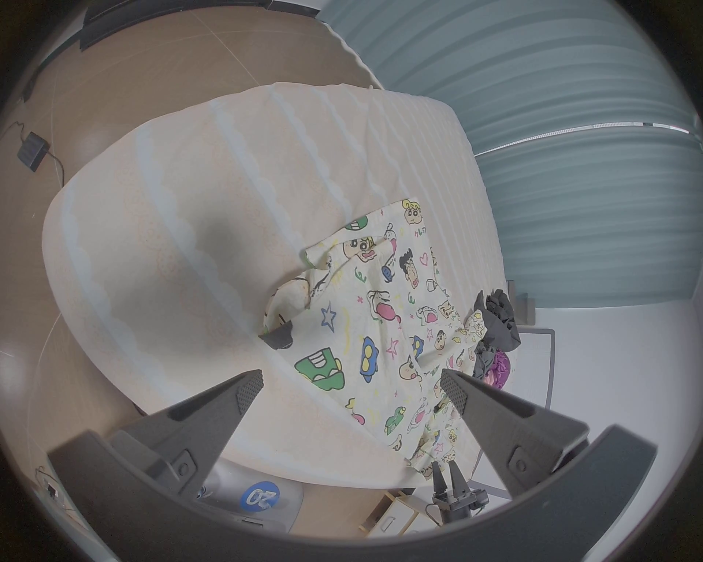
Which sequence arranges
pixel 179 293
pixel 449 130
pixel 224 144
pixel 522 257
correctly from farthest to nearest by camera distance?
pixel 522 257 → pixel 449 130 → pixel 224 144 → pixel 179 293

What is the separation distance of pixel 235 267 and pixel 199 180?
0.076 m

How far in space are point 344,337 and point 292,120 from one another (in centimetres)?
23.8

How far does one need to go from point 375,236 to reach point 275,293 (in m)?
0.143

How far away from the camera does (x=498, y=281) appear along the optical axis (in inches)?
36.70

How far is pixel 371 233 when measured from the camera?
23.0cm

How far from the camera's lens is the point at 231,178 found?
12.9 cm

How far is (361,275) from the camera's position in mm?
211

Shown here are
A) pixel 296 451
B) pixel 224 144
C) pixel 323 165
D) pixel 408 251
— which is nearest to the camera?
pixel 224 144

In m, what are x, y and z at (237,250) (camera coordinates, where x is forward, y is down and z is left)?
(0.132, -0.023, 0.088)

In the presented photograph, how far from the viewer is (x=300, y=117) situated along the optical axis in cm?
17.4

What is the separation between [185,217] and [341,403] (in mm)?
210

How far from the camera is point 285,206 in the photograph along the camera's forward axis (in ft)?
0.531

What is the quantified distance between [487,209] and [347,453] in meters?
1.223

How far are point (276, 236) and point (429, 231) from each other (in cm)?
29.6

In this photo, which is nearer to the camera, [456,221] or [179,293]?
[179,293]

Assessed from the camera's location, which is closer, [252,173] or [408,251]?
[252,173]

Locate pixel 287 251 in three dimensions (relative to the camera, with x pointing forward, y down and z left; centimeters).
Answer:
(16.2, -2.6, 5.5)

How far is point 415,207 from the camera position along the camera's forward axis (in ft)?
0.965

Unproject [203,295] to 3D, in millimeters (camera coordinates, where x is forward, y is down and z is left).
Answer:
(114, 10, 104)

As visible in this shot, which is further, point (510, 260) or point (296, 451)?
point (510, 260)

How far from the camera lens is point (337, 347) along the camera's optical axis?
15.9 cm

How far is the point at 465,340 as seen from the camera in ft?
1.407
